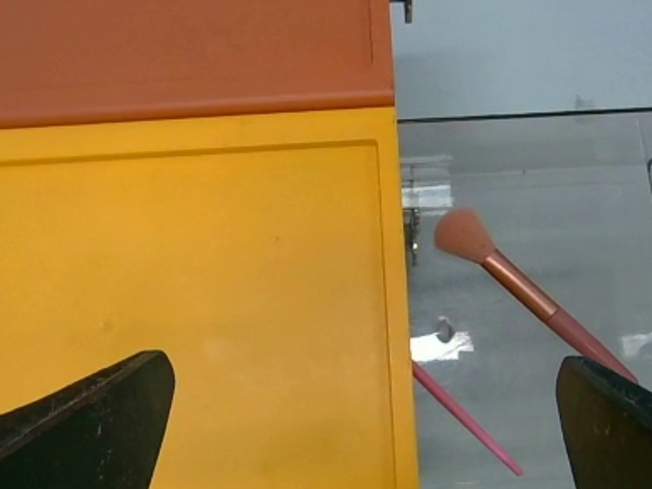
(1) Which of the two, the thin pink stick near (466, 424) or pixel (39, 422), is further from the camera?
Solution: thin pink stick near (466, 424)
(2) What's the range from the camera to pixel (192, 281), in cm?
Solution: 25
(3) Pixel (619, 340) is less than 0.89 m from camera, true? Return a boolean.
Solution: true
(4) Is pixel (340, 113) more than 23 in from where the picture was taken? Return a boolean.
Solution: false
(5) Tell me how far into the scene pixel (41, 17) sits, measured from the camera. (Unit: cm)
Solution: 29
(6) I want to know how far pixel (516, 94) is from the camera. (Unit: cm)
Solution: 51
